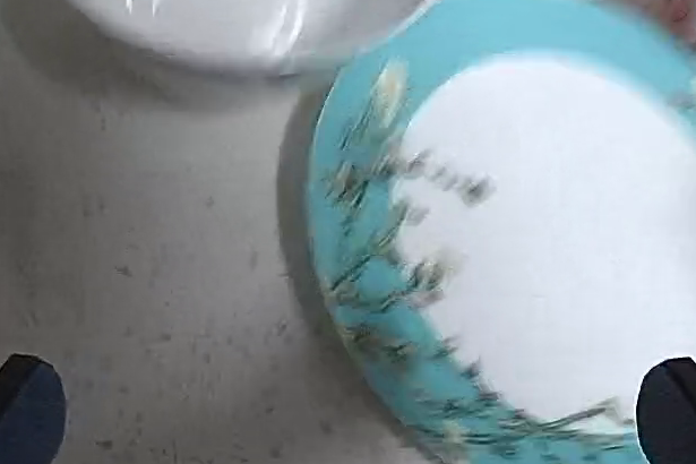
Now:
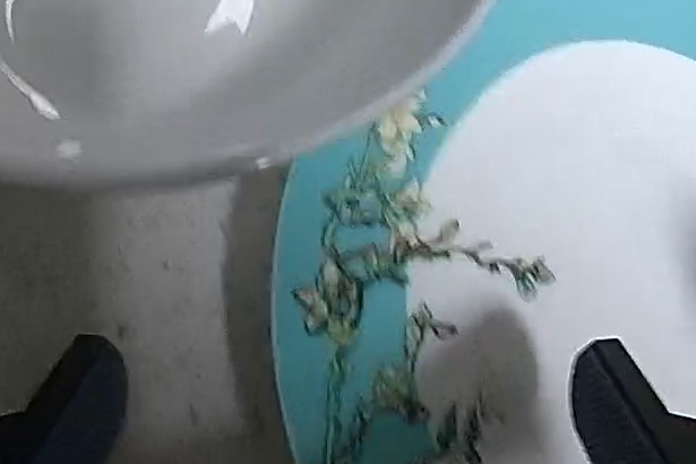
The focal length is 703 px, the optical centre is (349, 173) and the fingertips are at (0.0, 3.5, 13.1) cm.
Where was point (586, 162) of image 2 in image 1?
[517, 124]
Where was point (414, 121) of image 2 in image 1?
[403, 90]
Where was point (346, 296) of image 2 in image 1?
[353, 187]
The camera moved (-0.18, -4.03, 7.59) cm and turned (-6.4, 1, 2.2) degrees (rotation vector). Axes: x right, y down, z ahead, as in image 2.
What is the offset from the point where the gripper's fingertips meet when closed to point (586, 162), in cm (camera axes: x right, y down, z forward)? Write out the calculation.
Match in image 1: (517, 124)
Lens distortion: small
Corrected for the turn = (517, 124) rotated by (6.4, -1, -2.2) degrees = (503, 38)
Disparity in y = 38 - 162 = -124 px
Pixels from centre = 38 - 173 = -135 px
Depth = (focal length · move down - pixels from centre · move ahead) / disparity = (703 · (-4.03) - (-135) · 7.59) / (-124) = (-2833.09 - (-1024.65)) / (-124) = -1808.44 / (-124) = 14.6 cm
Right of the camera ≈ 5.1 cm
Down from the camera ≈ -0.2 cm
From the fingertips = (right, down, depth) - fingertips = (5.1, -0.2, 14.6) - (0.0, 3.5, 13.1) = (5.1, -3.7, 1.5) cm
Between the fingers? no
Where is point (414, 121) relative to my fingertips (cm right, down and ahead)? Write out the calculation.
Match in image 1: (403, 90)
Lens distortion: small
Corrected for the turn = (403, 90) rotated by (6.4, -1, -2.2) degrees = (387, 7)
Disparity in y = 7 - 121 = -114 px
Pixels from centre = 7 - 173 = -166 px
Depth = (focal length · move down - pixels from centre · move ahead) / disparity = (703 · (-4.03) - (-166) · 7.59) / (-114) = (-2833.09 - (-1259.94)) / (-114) = -1573.15 / (-114) = 13.8 cm
Right of the camera = (x - centre x) · depth / focal length = (414 - 349) · 13.8 / 703 = 1.3 cm
Down from the camera = (y - centre y) · depth / focal length = (121 - 173) · 13.8 / 703 = -1.0 cm
From the fingertips = (right, down, depth) - fingertips = (1.3, -1.0, 13.8) - (0.0, 3.5, 13.1) = (1.3, -4.5, 0.7) cm
Between the fingers? no
